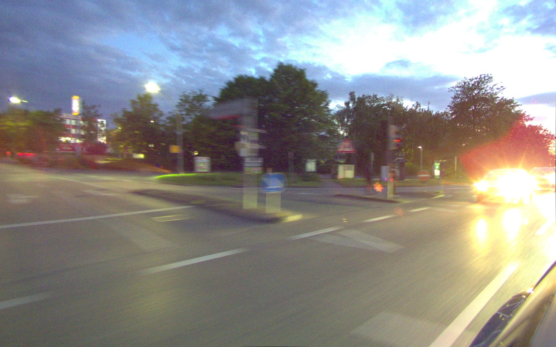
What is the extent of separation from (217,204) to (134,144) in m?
36.8

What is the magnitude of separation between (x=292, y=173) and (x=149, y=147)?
24.3 meters

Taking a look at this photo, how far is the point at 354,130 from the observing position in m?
54.0

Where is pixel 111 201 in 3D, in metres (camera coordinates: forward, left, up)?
(12.43, 7.02, -1.32)

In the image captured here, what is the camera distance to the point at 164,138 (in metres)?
41.2

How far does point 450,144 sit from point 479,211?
52.5m

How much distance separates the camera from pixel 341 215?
9242 mm

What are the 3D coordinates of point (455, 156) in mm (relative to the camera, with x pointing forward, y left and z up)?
(39694, -25101, 1793)

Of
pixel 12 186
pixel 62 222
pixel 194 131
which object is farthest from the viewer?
pixel 194 131

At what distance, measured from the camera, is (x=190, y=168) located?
4620 centimetres

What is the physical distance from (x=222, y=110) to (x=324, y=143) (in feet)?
75.4

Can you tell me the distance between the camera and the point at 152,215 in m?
9.11

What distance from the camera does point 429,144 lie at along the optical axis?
228 ft

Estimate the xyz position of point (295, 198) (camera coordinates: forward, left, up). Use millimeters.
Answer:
(14207, -1069, -1356)

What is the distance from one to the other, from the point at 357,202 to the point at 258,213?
19.0 feet

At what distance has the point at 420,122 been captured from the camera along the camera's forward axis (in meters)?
71.1

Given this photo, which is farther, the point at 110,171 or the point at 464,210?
the point at 110,171

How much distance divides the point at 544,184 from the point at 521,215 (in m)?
15.1

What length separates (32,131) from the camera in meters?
40.3

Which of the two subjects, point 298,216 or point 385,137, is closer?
point 298,216

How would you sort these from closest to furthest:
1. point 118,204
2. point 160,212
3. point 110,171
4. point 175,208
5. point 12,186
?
point 160,212
point 175,208
point 118,204
point 12,186
point 110,171

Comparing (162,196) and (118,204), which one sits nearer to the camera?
(118,204)

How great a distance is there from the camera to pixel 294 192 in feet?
57.3
